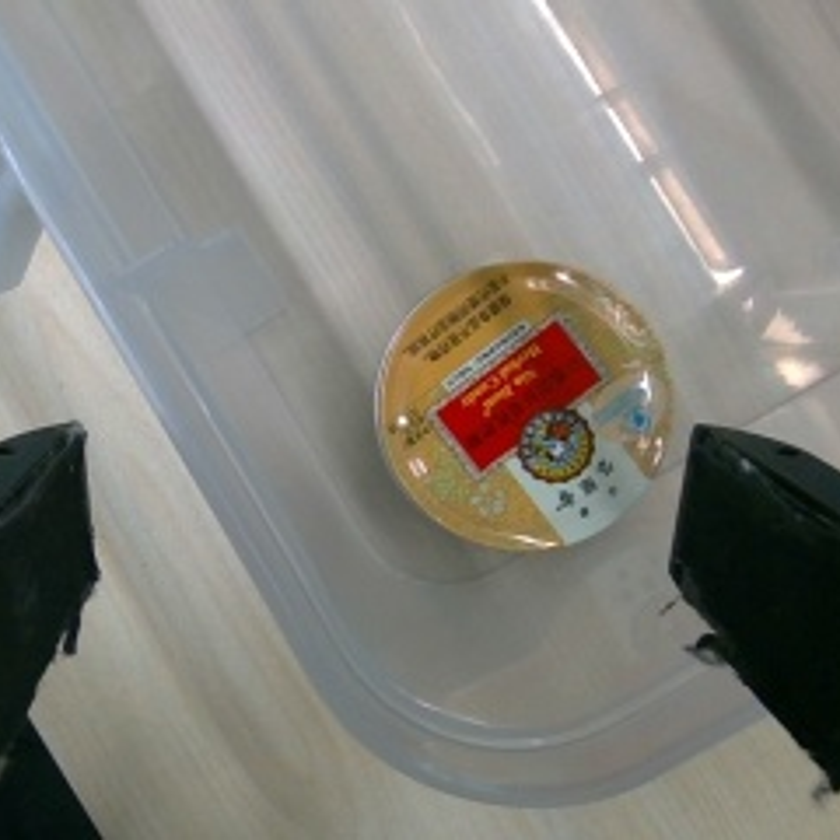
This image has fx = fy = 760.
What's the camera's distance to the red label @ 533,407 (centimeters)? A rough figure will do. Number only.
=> 18
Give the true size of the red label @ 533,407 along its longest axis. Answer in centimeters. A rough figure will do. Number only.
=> 4
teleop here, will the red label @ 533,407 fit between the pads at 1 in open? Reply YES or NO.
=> YES
